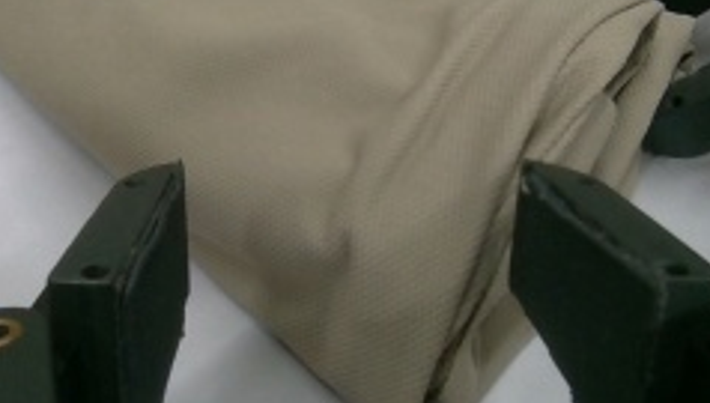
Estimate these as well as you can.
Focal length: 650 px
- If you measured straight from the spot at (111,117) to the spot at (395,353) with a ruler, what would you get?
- 8.1 cm
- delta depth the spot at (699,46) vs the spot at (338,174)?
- 9.5 cm
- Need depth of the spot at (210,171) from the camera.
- 12.7 cm
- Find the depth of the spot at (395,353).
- 12.3 cm
